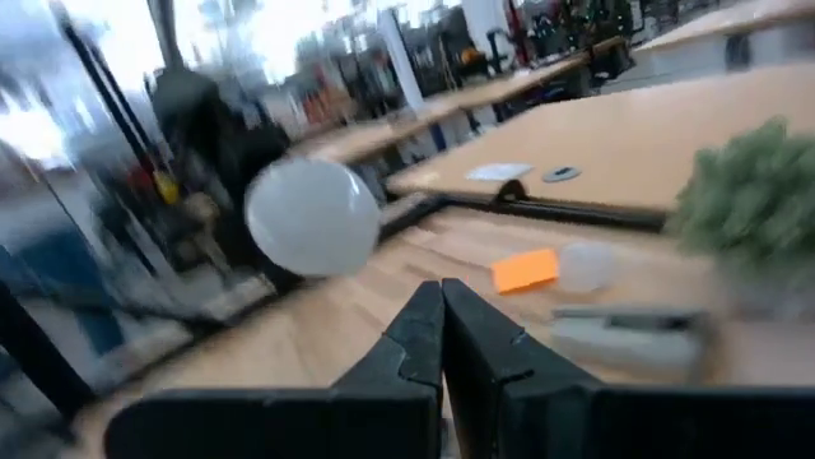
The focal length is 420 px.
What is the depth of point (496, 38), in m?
3.705
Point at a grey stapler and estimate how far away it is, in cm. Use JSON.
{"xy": [650, 342], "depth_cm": 32.2}
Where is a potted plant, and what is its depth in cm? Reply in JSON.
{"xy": [743, 221], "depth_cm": 28.5}
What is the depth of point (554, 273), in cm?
49.5
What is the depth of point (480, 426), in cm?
7.3
